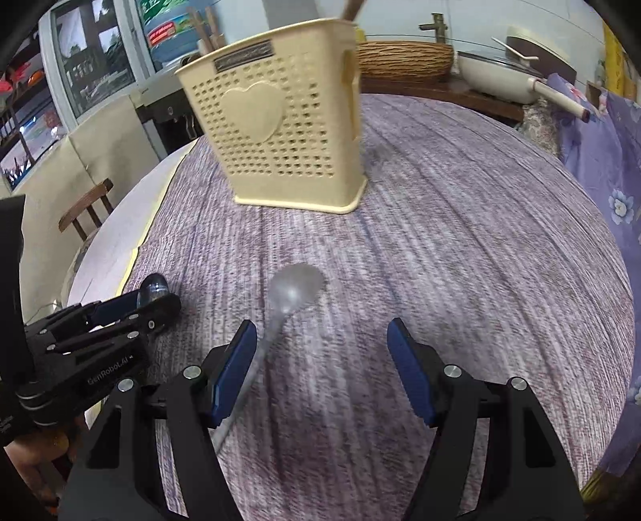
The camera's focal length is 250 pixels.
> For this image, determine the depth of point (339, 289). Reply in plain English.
In camera coordinates, point (339, 289) has a depth of 15.8 centimetres.
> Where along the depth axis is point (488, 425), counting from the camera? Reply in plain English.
Relative to the camera, point (488, 425) sits at a depth of 8.4 centimetres.
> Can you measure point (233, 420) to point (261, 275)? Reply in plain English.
A string stretched from point (233, 420) to point (261, 275) would measure 10.3 centimetres.
